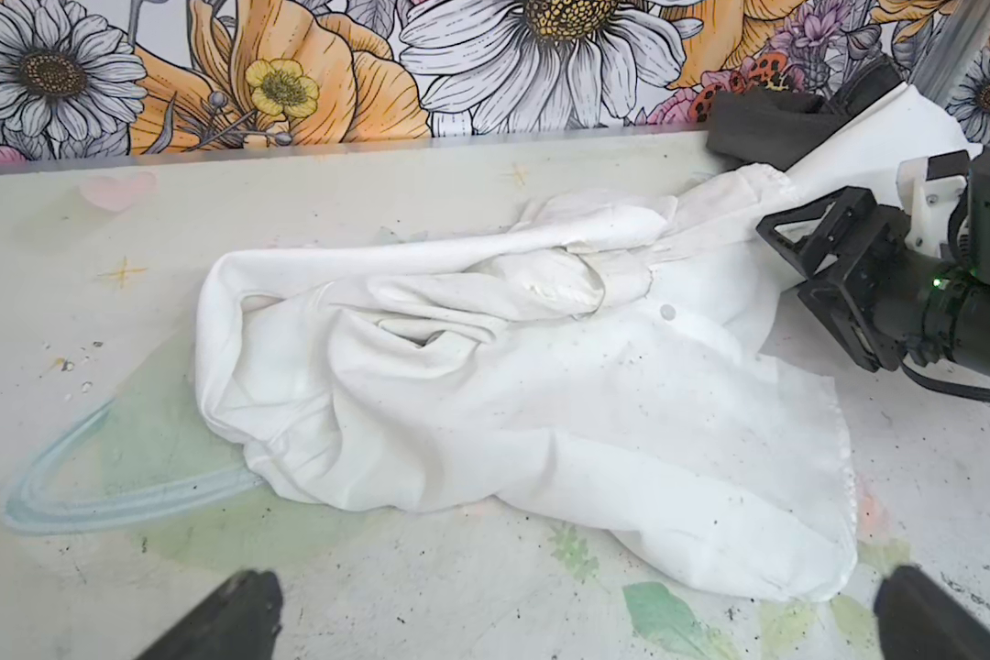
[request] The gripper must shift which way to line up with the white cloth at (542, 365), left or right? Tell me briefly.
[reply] From what I can see, left.
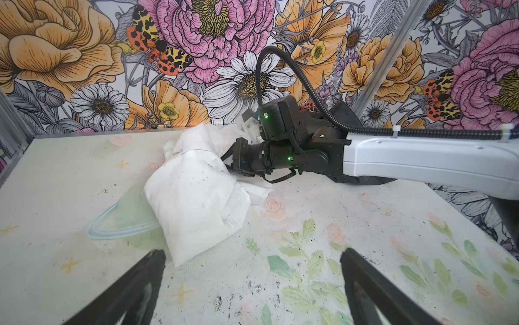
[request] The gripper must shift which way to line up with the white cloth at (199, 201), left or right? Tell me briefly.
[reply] From what I can see, left.
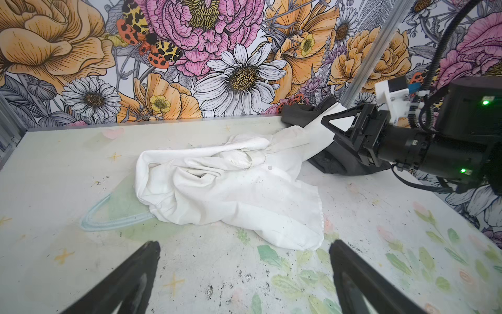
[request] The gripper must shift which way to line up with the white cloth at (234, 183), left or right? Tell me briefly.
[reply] From what I can see, left.
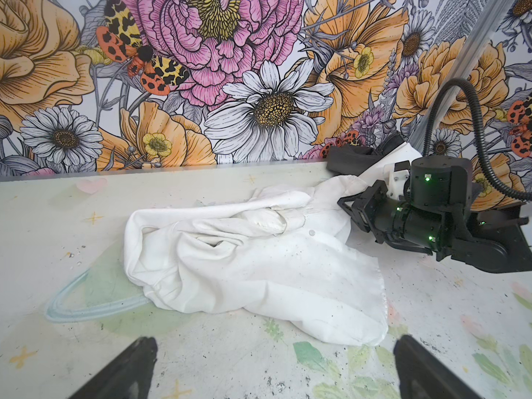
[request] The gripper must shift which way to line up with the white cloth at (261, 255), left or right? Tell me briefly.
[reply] From what I can see, left.
